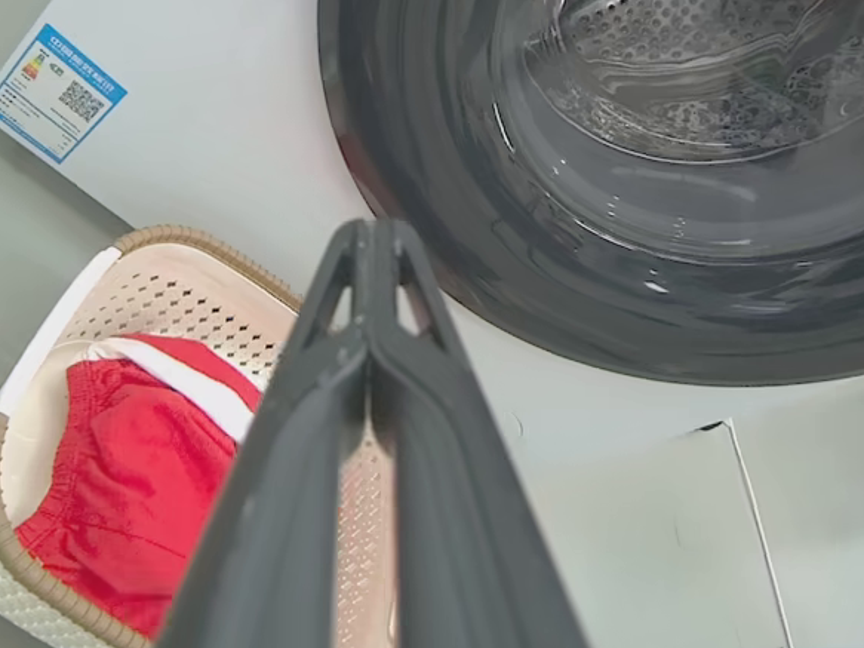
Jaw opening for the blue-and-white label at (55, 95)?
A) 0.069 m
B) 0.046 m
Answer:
A
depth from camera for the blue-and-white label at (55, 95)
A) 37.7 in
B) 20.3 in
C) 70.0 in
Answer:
B
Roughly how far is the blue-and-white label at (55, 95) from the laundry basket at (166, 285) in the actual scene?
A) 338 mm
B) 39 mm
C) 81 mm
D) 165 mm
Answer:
D
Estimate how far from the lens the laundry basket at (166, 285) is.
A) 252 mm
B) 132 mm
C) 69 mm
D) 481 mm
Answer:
D
